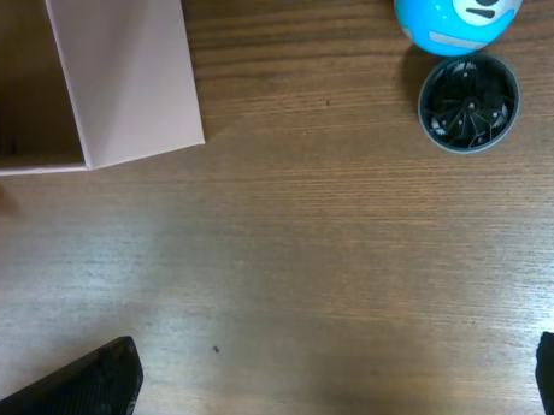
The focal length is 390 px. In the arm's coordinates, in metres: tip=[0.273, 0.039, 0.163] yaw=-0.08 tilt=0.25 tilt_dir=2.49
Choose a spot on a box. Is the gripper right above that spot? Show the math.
Box: pixel (22, 90)
Where the gripper would land: (385, 193)
Offset right in the picture ≈ -0.278 m
Offset up in the picture ≈ 0.065 m
Picture right, in the arm's axes = (cos(yaw), sin(yaw)) = (cos(-0.08), sin(-0.08)) = (0.997, -0.080)
Picture up, in the arm's axes = (-sin(yaw), cos(yaw)) = (0.080, 0.997)
Move = offset right × picture right + offset up × picture up = -0.278 × (0.997, -0.080) + 0.065 × (0.080, 0.997) = (-0.272, 0.087) m
Target = tip + move = (0.273, 0.039) + (-0.272, 0.087) = (0.001, 0.126) m
Distance to move = √((-0.272)² + 0.087²) = 0.286 m
Lined up (within 0.02 m)? 0.286 ≥ 0.02, so no
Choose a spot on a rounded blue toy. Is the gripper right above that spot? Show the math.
Rounded blue toy: pixel (449, 25)
Where the gripper would land: (385, 193)
Offset right in the picture ≈ 0.029 m
Offset up in the picture ≈ 0.093 m
Picture right, in the arm's axes = (cos(yaw), sin(yaw)) = (cos(-0.08), sin(-0.08)) = (0.997, -0.080)
Picture up, in the arm's axes = (-sin(yaw), cos(yaw)) = (0.080, 0.997)
Move = offset right × picture right + offset up × picture up = 0.029 × (0.997, -0.080) + 0.093 × (0.080, 0.997) = (0.036, 0.090) m
Target = tip + move = (0.273, 0.039) + (0.036, 0.090) = (0.309, 0.129) m
Distance to move = √(0.036² + 0.090²) = 0.097 m
Lined up (within 0.02 m)? 0.097 ≥ 0.02, so no
